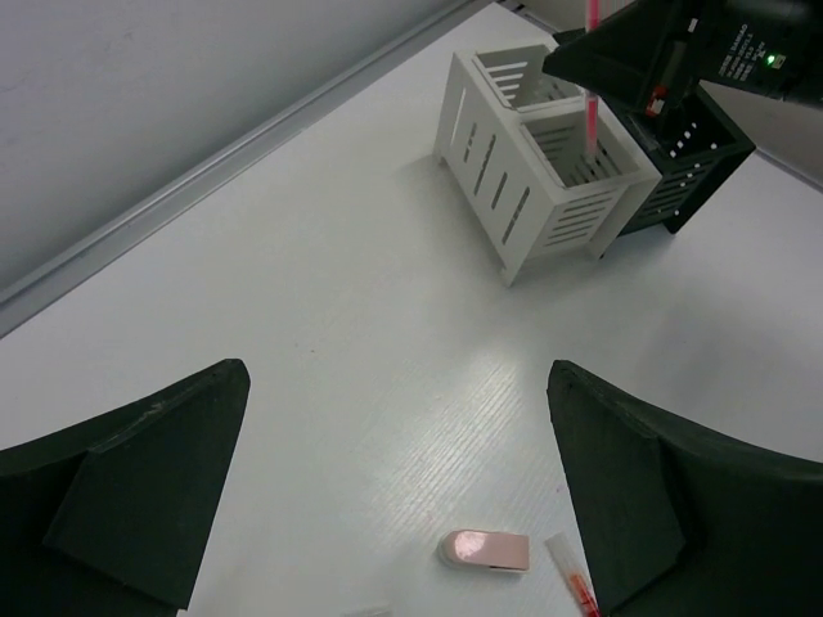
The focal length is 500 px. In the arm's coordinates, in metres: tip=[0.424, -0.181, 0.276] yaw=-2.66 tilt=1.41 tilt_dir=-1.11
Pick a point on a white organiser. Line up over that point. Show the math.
White organiser: pixel (544, 199)
Spot straight below the gripper: (376, 511)
Gap right in the picture ≈ 0.121 m
Gap up in the picture ≈ 0.211 m
Picture right, in the arm's axes = (cos(yaw), sin(yaw)) = (cos(-2.66), sin(-2.66)) = (-0.886, -0.463)
Picture up, in the arm's axes = (-sin(yaw), cos(yaw)) = (0.463, -0.886)
Move = gap right * picture right + gap up * picture up = 0.121 * (-0.886, -0.463) + 0.211 * (0.463, -0.886) = (-0.010, -0.243) m
Target = tip + move = (0.424, -0.181) + (-0.010, -0.243) = (0.414, -0.424) m
Distance to move = sqrt((-0.010)^2 + (-0.243)^2) = 0.243 m
Lined up before moving (within 0.02 m)? 0.243 >= 0.02, so no
